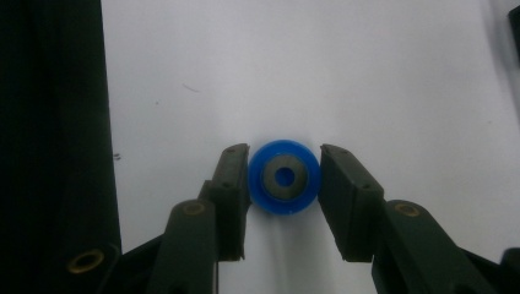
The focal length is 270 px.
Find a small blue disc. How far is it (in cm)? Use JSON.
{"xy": [283, 180], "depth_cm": 9.1}
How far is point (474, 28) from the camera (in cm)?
12.6
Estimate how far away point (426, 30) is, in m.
0.126
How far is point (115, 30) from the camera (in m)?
0.124
